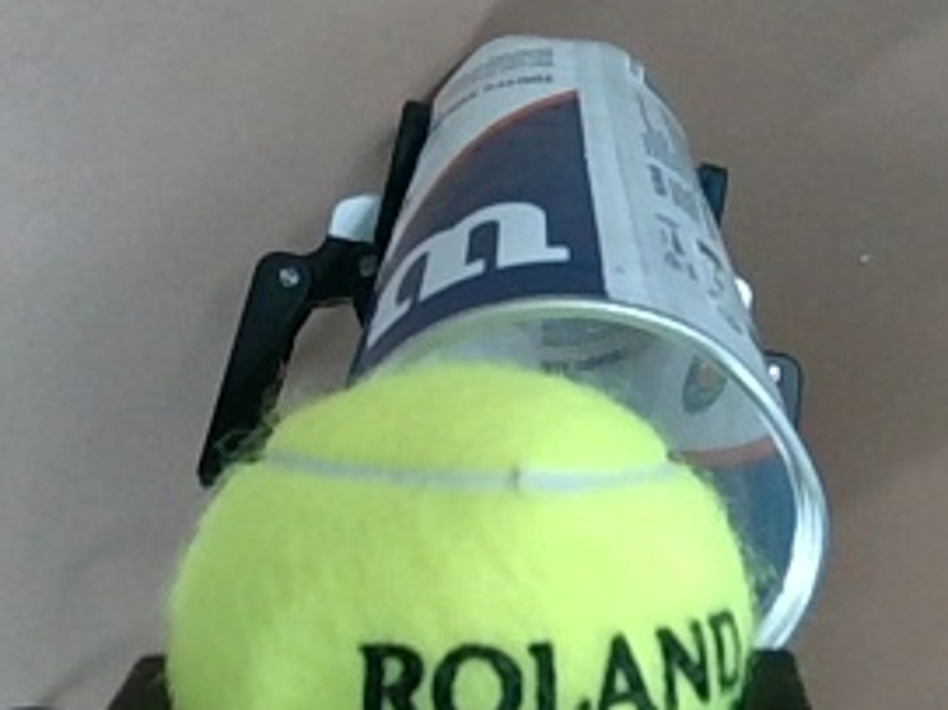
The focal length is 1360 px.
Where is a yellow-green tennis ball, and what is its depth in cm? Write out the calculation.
Location: (463, 620)
Endpoints: (173, 690), (736, 690)
Size in the image = 736 - 173 = 563 px
Real size ≈ 5.7 cm
Depth = focal length · real size / size in the image = 1360 · 5.7 / 563 = 13.8 cm
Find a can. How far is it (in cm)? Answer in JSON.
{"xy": [557, 243], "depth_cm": 23.3}
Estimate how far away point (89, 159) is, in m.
0.394
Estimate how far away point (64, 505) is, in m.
0.436
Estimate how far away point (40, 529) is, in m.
0.439
